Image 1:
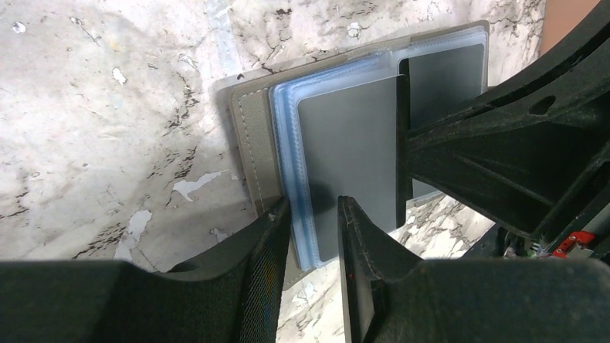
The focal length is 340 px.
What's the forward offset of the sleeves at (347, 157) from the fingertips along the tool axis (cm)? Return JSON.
{"result_cm": 2.1}
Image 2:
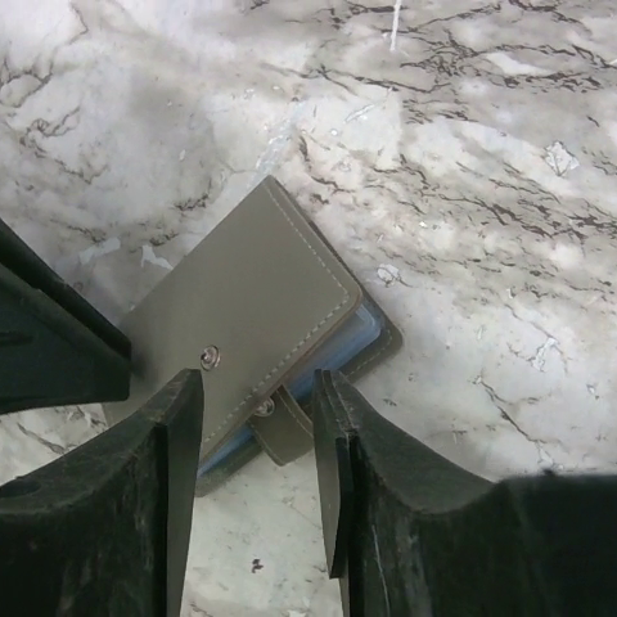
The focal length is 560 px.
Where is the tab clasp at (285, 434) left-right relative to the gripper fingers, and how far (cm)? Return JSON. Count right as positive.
{"right_cm": 0.7}
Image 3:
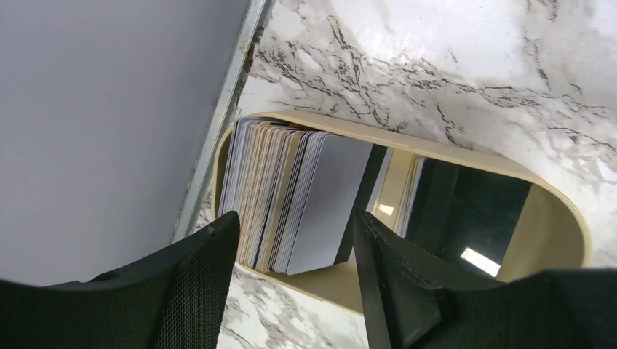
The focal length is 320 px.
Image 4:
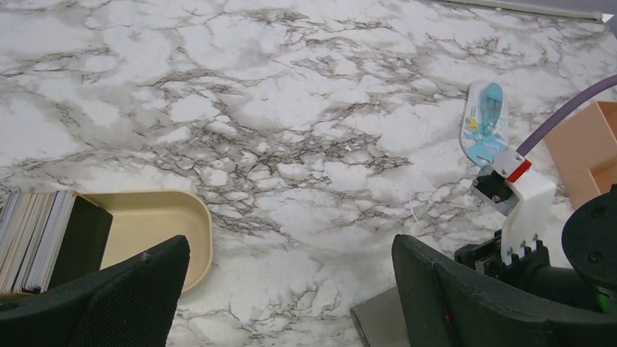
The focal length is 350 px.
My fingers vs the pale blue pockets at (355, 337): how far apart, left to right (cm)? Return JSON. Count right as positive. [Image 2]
{"right_cm": 3.2}
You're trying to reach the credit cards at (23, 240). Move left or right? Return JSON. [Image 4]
{"result": "left"}
